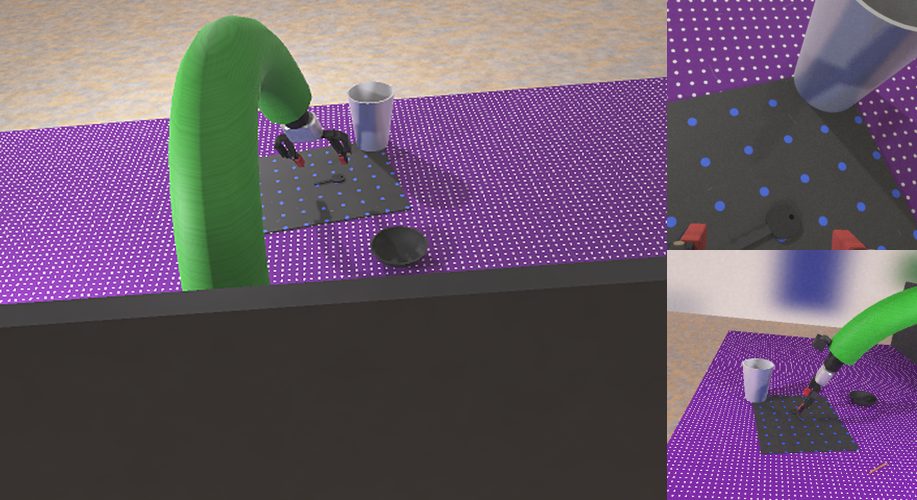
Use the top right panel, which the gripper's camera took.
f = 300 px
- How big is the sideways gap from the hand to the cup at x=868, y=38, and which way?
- right by 56 mm
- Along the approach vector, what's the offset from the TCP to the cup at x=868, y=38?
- 9 mm
